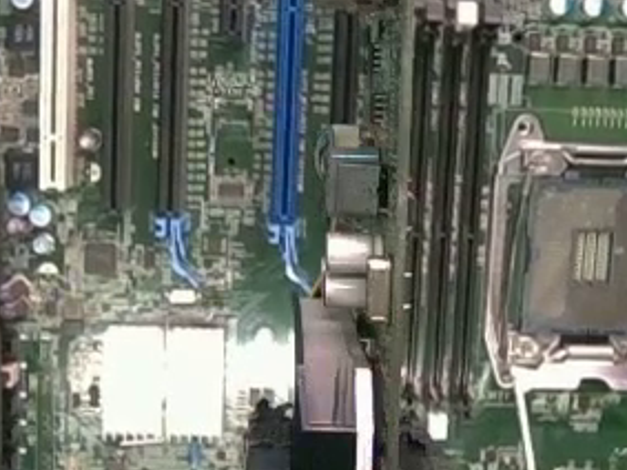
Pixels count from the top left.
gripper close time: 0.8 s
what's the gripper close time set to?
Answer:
0.8 s
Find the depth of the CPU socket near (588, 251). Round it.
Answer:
About 33 centimetres.
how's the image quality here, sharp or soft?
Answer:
Soft and a bit blurry
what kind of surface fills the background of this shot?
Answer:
It's a green circuit board covered in slots and small components.
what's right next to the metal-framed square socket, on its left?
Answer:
A set of long dark vertical slots is just left of it.
